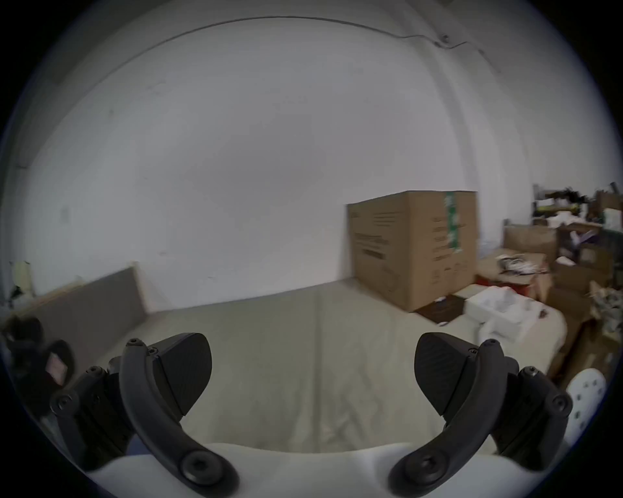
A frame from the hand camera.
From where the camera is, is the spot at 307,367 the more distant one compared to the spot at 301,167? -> no
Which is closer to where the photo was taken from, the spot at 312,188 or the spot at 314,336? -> the spot at 314,336
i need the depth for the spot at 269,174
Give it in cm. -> 105.3 cm
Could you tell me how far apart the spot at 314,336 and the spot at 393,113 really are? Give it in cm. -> 156.9 cm
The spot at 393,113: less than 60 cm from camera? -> no
